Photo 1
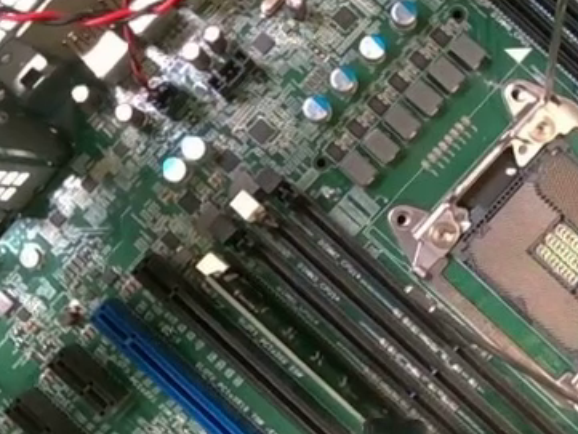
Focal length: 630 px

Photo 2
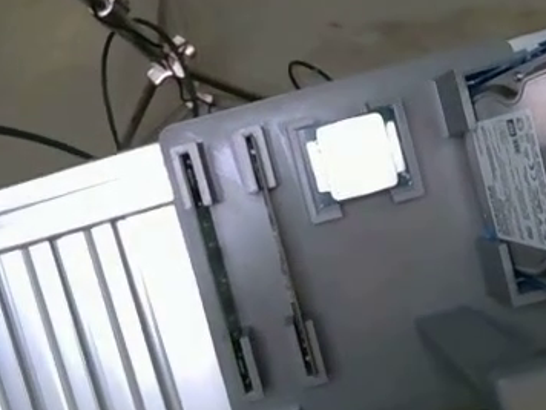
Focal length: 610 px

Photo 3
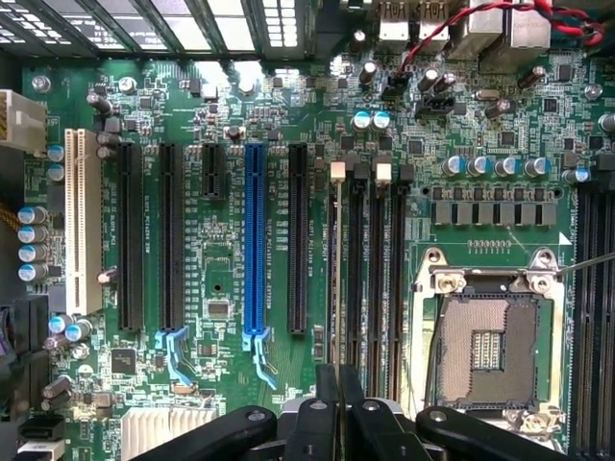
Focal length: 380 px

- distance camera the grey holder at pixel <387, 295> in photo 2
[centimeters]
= 35
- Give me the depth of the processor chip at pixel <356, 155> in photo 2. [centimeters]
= 33
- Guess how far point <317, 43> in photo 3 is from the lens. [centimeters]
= 18
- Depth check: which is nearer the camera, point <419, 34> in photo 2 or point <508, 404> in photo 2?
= point <508, 404> in photo 2
